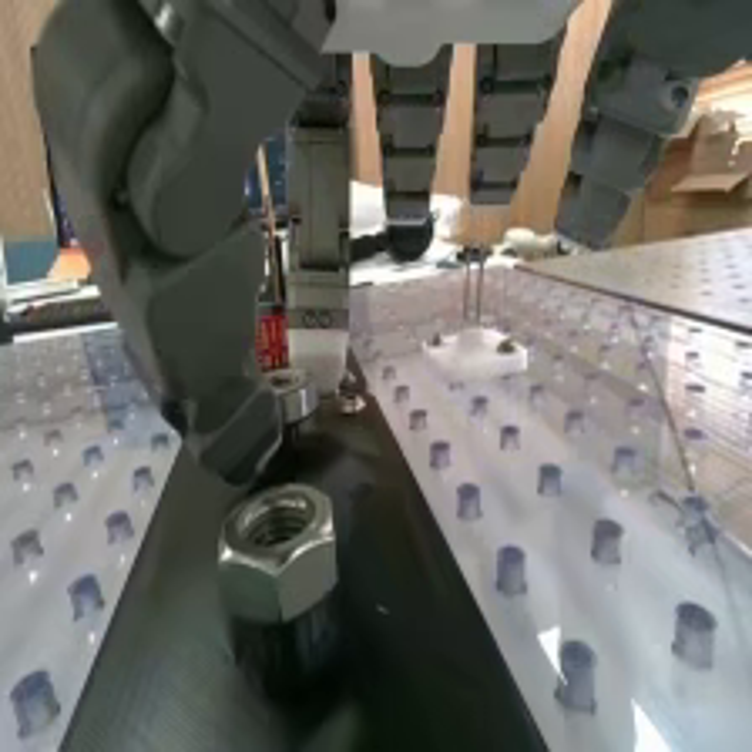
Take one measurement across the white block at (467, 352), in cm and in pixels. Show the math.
True size ~ 4.3 cm
Edges: (428, 352), (525, 352)
Size in the image = 525 - 428 = 97 px
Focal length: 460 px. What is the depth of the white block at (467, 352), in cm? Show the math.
Depth = focal length * true size / size in the image = 460 * 4.3 / 97 = 20.4 cm
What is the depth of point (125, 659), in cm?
8.0
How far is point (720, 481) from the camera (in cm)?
12.0
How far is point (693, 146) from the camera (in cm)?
261.8
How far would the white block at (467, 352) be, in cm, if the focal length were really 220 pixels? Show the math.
Depth = focal length * true size / size in the image = 220 * 4.3 / 97 = 9.8 cm
